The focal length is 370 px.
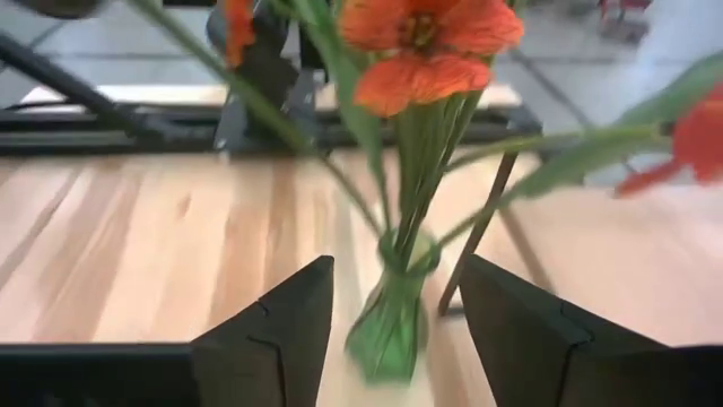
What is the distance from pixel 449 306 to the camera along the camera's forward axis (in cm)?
32.8

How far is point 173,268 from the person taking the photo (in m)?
0.339

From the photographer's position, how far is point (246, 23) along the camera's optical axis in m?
0.369

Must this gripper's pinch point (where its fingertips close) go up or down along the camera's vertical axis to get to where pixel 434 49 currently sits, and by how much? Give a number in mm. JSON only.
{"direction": "up", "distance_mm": 54}

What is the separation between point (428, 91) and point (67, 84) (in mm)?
460

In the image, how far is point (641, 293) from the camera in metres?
0.174

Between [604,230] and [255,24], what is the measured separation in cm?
35.6

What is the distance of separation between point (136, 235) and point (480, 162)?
413 mm

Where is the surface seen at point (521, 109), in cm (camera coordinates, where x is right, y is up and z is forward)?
(23.8, 14.3, 54.4)

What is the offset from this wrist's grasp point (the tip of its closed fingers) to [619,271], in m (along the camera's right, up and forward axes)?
(0.119, -0.015, 0.073)

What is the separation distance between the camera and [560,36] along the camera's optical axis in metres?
3.244

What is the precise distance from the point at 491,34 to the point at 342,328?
272mm

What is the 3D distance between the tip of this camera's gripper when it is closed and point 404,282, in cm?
10.6

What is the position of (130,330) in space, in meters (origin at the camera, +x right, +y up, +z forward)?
(-0.188, -0.102, 0.294)

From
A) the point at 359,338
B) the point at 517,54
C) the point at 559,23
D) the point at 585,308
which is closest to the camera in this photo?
the point at 585,308

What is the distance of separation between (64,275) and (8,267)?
2.08 inches

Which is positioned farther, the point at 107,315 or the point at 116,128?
the point at 116,128

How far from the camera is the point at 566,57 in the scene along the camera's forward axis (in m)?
2.930

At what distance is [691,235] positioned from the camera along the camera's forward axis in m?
0.204

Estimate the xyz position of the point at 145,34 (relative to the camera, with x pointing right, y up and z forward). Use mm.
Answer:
(-1642, 1288, 2739)

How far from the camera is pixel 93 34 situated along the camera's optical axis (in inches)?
105.45

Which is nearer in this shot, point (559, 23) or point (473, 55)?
point (473, 55)

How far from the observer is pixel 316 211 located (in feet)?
1.320

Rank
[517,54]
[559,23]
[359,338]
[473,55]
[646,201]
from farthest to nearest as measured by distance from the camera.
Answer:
[559,23] → [517,54] → [359,338] → [646,201] → [473,55]

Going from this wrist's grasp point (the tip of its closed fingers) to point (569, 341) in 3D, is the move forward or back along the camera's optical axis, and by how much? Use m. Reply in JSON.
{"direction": "back", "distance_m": 0.050}

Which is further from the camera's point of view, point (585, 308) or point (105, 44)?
point (105, 44)
